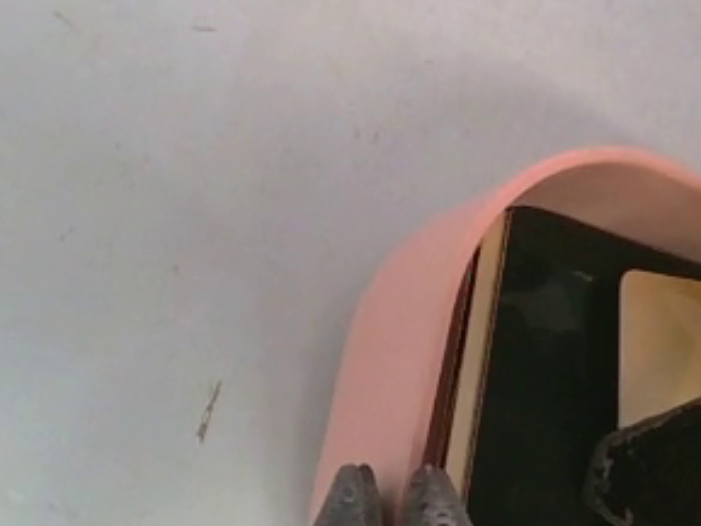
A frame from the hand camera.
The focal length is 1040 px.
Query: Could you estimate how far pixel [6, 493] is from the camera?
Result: About 0.160 m.
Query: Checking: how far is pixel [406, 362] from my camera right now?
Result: About 0.151 m.
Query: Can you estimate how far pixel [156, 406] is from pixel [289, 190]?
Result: About 0.046 m.
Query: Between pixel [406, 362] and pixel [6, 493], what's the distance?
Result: About 0.065 m.
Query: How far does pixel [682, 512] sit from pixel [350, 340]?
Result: About 0.062 m.
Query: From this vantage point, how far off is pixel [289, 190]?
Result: About 0.190 m.
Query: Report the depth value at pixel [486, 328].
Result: About 0.181 m.
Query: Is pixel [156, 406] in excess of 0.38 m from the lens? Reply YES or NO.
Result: NO.
